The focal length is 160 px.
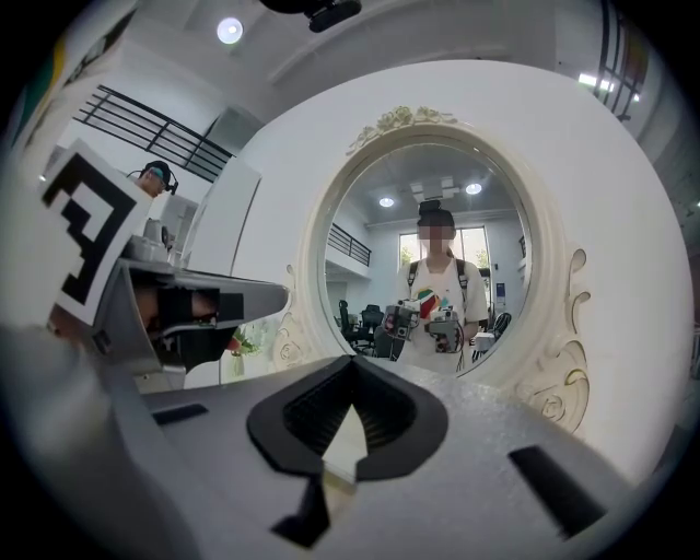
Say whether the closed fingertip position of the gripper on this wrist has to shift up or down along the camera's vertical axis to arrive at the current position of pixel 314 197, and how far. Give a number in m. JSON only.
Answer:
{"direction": "up", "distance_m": 0.291}

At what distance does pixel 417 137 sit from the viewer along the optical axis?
0.333m

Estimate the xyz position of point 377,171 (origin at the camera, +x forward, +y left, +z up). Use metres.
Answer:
(0.403, -0.069, 0.289)

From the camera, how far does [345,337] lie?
0.346 m

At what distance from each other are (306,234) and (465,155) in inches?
17.00

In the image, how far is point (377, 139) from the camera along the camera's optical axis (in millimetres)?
366

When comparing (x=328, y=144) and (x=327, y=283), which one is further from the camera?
(x=328, y=144)

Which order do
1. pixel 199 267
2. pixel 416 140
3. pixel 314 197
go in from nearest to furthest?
pixel 416 140 → pixel 314 197 → pixel 199 267

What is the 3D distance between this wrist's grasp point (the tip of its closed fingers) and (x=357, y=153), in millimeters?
488

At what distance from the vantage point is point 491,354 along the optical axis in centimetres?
19.4

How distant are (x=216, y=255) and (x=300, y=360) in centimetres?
85.6

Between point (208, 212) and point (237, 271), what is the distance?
0.410m

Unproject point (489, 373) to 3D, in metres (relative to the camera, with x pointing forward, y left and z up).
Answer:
(0.175, -0.195, -0.138)

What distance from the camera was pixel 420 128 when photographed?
1.014 ft

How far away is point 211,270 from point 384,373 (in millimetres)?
1074

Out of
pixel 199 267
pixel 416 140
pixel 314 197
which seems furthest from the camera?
pixel 199 267

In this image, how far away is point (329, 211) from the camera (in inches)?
17.26

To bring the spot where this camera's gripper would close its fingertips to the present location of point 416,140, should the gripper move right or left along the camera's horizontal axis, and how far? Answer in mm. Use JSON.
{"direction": "right", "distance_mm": 172}

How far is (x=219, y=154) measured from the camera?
240.8 cm

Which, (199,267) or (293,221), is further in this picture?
(199,267)

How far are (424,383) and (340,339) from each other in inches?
11.66

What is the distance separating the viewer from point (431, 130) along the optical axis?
0.299m

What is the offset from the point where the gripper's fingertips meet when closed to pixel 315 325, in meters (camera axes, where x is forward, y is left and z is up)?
(0.241, 0.074, -0.053)

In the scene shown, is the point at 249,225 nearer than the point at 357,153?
No

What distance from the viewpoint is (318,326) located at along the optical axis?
348 mm

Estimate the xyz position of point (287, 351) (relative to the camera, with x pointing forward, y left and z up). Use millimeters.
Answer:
(366, 159, -182)

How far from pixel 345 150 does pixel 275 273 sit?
431mm
